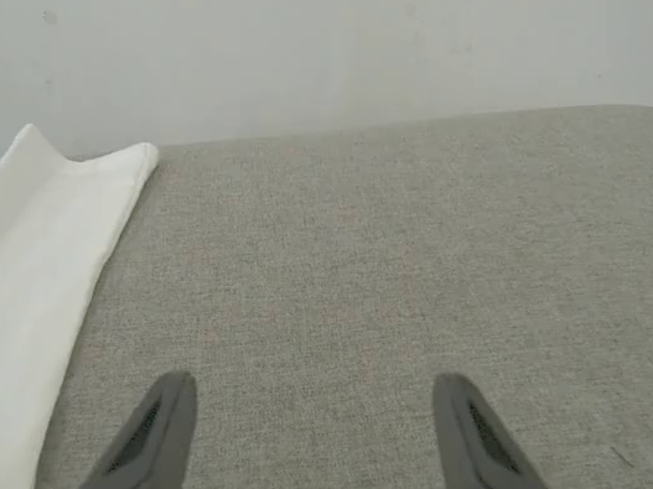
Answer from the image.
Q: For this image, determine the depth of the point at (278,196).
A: Its depth is about 315 mm.
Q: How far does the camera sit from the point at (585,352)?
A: It's about 218 mm away.
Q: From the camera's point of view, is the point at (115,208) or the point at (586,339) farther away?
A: The point at (115,208) is farther.
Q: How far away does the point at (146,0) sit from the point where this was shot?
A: It's 468 mm away.
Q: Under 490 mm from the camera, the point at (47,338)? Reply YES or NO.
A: YES
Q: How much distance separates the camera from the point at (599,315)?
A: Roughly 235 mm.
